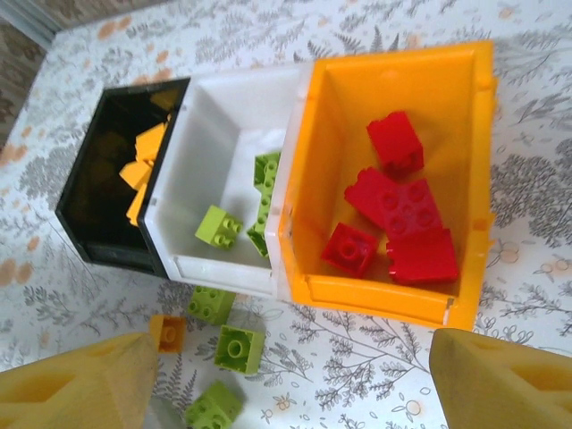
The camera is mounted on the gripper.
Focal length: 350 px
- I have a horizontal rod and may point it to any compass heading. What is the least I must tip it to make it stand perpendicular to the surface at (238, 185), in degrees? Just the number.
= 89
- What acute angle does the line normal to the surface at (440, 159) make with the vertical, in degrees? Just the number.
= 2
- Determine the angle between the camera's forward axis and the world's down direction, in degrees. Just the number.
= 31
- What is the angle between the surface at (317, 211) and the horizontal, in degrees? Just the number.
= 89
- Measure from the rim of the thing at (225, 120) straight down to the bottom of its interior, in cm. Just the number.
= 7.7
